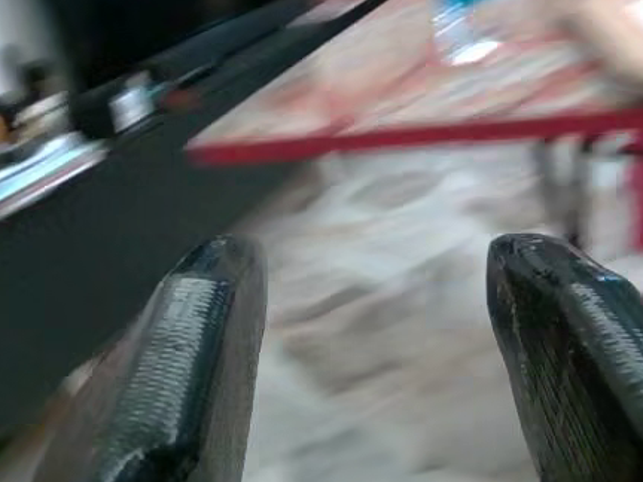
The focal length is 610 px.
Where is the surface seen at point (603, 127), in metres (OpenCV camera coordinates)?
(0.164, -0.066, 0.346)

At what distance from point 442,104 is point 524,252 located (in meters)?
0.348

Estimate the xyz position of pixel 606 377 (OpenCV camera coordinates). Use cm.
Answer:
(2.9, 1.4, 6.1)

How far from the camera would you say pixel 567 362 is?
69 mm

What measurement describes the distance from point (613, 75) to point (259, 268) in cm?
33.0

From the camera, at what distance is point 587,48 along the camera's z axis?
1.382 ft

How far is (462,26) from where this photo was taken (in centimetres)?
48.5

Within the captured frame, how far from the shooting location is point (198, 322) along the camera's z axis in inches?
2.62

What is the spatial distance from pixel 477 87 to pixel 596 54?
3.16 inches

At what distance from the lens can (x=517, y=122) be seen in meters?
0.368

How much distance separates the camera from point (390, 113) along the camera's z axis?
0.435m

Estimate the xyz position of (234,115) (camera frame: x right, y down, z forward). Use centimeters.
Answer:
(-8.1, -11.7, 56.1)

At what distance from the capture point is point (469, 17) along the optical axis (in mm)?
484

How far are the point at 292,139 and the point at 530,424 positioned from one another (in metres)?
0.392

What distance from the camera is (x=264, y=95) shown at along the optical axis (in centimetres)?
59.2

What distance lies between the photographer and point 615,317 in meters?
0.066

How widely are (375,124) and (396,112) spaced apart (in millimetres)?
20
